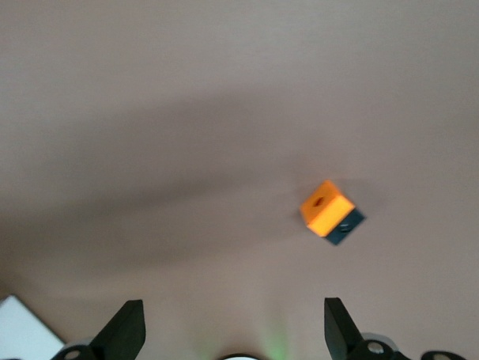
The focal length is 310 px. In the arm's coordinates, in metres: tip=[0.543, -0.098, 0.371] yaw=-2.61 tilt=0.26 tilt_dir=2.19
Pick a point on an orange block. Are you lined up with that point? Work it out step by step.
Orange block: at (324, 210)
Where the gripper would land: (239, 144)
Gap right in the image ~ 0.133 m
Gap up in the image ~ -0.096 m
Image right, in the arm's axes = (cos(yaw), sin(yaw)) = (cos(-2.61), sin(-2.61)) = (-0.862, -0.507)
Image up, in the arm's axes = (-sin(yaw), cos(yaw)) = (0.507, -0.862)
Move = gap right * image right + gap up * image up = 0.133 * (-0.862, -0.507) + (-0.096) * (0.507, -0.862) = (-0.163, 0.015) m
Target = tip + move = (0.543, -0.098) + (-0.163, 0.015) = (0.380, -0.083) m
Distance to move = sqrt((-0.163)**2 + 0.015**2) = 0.164 m
Lined up (within 0.02 m)? 0.164 >= 0.02, so no
